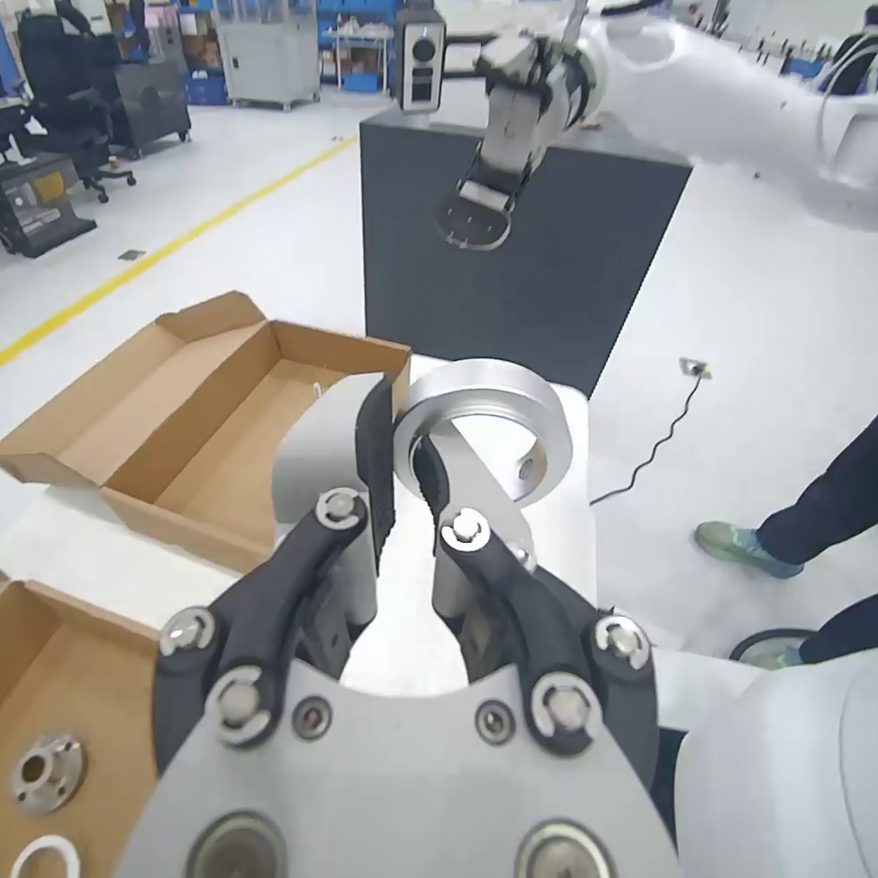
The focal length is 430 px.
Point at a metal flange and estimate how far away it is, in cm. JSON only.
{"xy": [47, 772], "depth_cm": 28.3}
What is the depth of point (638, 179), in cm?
89.2
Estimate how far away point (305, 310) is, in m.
2.113
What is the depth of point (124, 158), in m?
3.821
